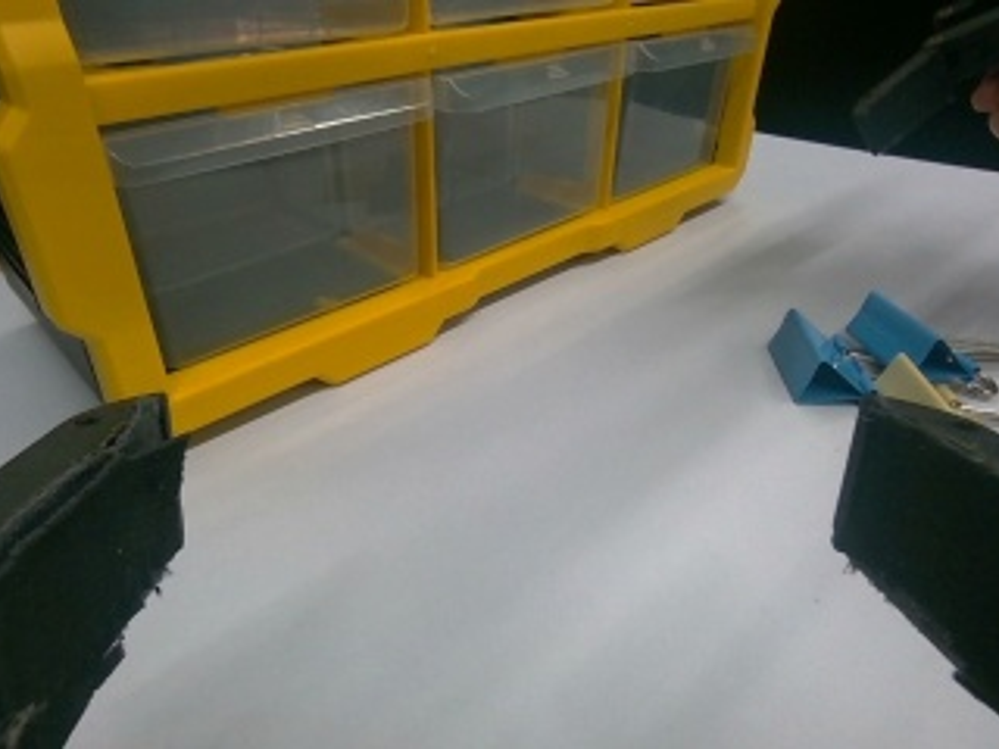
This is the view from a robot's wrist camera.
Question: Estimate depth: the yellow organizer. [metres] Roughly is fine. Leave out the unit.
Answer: 0.23

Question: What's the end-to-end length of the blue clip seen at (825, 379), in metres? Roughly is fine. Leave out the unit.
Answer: 0.04

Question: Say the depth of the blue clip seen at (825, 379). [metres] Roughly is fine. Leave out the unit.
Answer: 0.26

